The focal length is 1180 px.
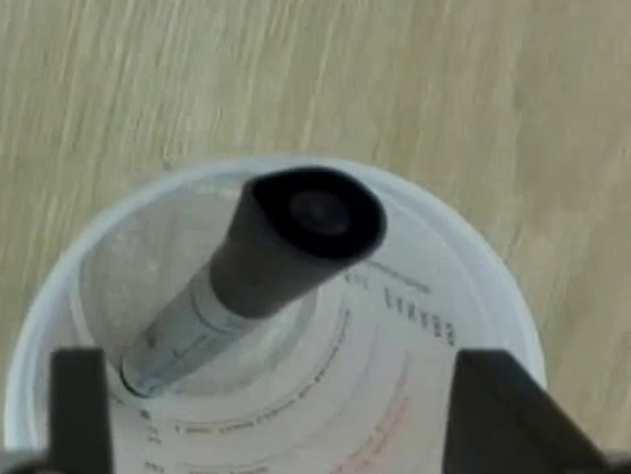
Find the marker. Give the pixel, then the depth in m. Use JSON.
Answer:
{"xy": [268, 257], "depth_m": 0.193}

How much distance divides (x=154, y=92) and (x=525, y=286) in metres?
0.112

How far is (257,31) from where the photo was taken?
299mm

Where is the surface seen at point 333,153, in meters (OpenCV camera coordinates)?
(0.004, -0.021, 0.309)

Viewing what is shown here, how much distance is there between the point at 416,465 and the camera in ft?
0.831

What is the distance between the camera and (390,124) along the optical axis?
312mm

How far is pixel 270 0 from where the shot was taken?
0.978ft

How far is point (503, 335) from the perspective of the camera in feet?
0.735

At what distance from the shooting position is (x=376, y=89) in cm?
30.9

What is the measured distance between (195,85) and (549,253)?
0.104 m

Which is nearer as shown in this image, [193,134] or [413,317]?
[413,317]

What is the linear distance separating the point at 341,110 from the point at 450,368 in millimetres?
88

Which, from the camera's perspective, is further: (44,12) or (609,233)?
(609,233)

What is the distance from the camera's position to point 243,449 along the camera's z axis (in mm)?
267

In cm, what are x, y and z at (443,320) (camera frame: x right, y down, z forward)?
(2.4, 1.6, 23.8)

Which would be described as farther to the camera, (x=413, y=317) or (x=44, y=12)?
(x=44, y=12)

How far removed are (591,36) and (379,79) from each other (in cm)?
5.4

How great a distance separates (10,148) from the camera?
11.41 inches
